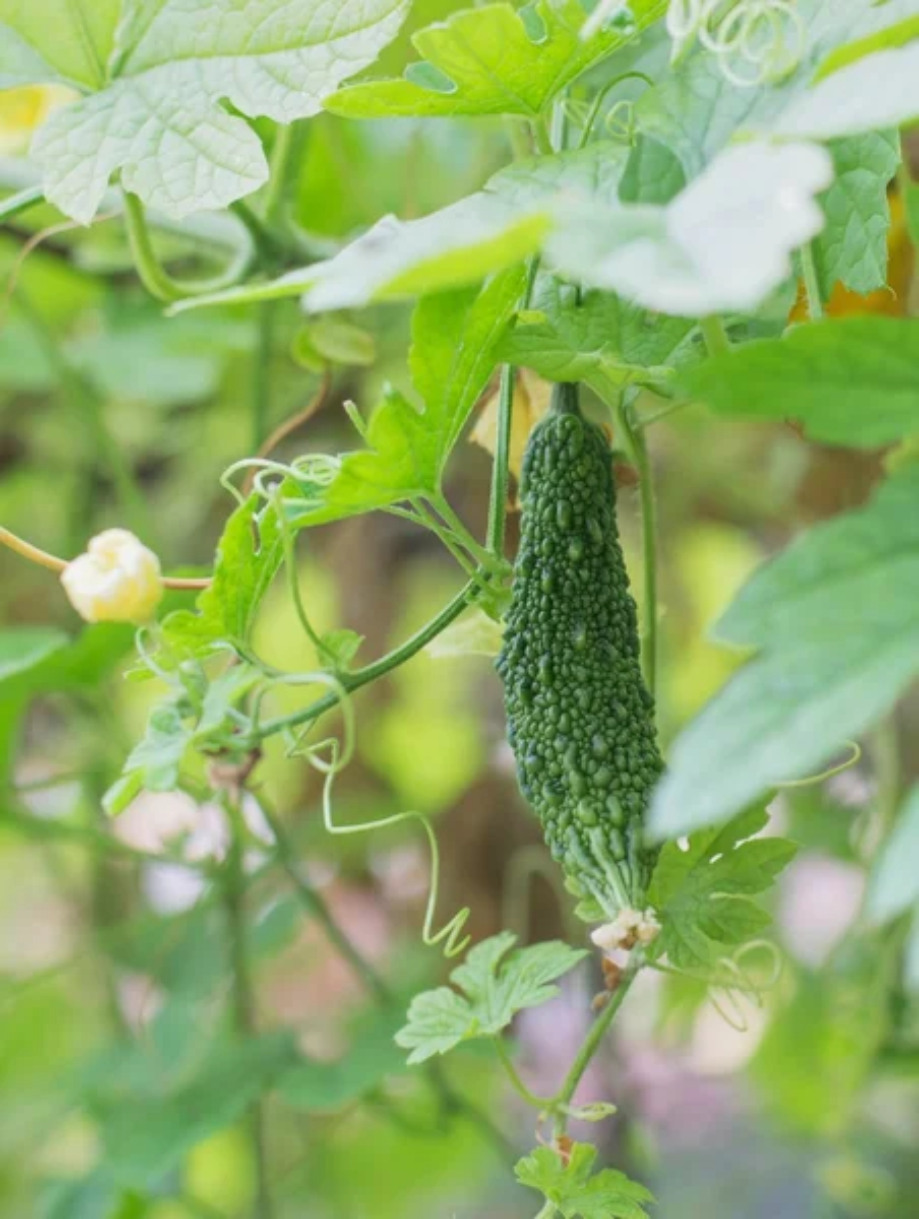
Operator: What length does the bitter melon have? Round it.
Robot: 18 cm
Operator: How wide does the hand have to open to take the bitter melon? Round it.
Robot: 5 cm
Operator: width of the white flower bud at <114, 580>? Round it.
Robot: 3 cm
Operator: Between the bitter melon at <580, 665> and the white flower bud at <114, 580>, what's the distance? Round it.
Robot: 16 cm
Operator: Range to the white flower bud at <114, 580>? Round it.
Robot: 73 cm
